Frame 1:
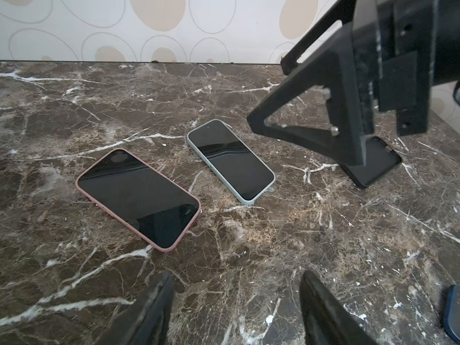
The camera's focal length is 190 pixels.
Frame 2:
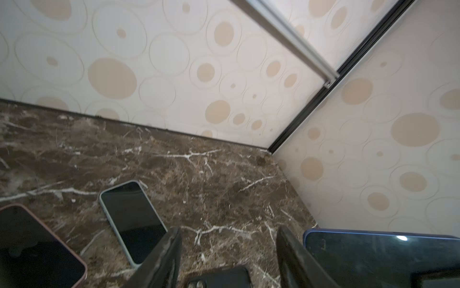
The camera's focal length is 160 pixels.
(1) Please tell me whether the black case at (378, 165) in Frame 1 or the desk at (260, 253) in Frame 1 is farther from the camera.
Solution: The black case
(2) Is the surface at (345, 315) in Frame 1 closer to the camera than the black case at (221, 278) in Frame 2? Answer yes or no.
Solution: Yes
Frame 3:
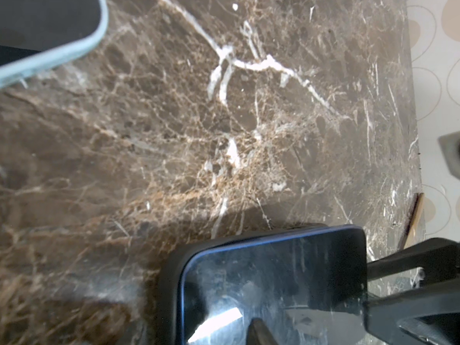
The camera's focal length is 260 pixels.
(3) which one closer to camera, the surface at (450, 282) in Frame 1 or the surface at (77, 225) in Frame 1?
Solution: The surface at (77, 225) in Frame 1
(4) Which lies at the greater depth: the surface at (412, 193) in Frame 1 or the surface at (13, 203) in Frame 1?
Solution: The surface at (412, 193) in Frame 1
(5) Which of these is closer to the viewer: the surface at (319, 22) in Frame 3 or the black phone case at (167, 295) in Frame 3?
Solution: The black phone case at (167, 295) in Frame 3
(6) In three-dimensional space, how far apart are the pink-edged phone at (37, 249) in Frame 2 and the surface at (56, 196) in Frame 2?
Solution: 84 mm
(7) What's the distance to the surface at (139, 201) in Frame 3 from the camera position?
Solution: 98 mm
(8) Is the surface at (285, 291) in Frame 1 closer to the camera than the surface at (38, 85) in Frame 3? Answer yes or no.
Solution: No
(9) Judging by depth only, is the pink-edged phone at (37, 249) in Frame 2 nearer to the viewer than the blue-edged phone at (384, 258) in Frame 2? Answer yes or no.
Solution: No
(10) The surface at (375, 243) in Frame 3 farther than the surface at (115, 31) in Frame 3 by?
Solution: 217 mm
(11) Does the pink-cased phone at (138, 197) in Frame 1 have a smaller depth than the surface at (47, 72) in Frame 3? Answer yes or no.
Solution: No
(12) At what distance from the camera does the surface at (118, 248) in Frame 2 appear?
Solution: 278 mm
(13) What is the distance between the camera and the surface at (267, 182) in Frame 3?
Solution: 163 mm
